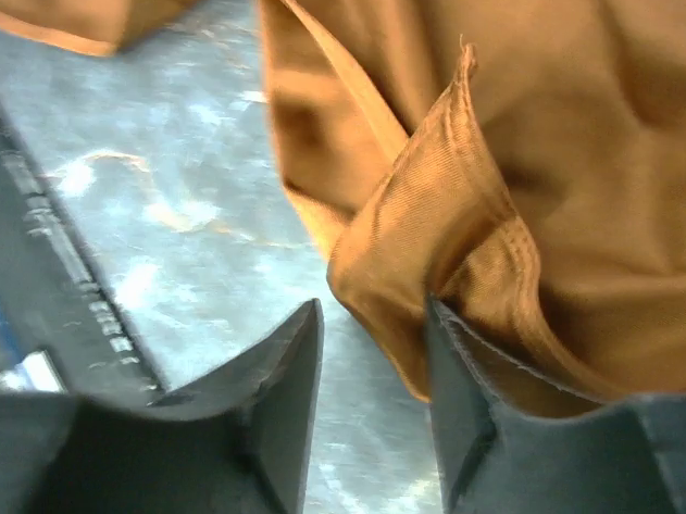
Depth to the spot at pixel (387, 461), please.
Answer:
0.160m
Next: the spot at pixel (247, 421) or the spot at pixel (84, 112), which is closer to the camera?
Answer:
the spot at pixel (247, 421)
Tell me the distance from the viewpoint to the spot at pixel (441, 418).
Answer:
0.106m
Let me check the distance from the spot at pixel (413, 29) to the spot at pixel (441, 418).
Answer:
0.119m
